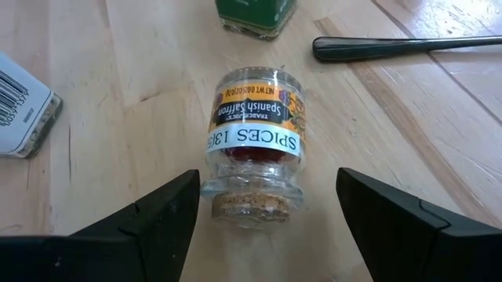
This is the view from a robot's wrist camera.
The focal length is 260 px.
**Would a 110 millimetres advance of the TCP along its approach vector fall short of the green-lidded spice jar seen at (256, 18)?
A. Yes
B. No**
B.

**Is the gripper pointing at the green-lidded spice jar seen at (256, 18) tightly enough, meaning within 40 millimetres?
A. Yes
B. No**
B.

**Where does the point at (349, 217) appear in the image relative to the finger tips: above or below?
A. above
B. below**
B.

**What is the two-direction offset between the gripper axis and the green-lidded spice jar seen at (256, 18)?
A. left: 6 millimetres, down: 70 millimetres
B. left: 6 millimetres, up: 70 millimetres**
B.

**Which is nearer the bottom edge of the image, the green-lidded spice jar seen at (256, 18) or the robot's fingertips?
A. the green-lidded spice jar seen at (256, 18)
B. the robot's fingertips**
B.

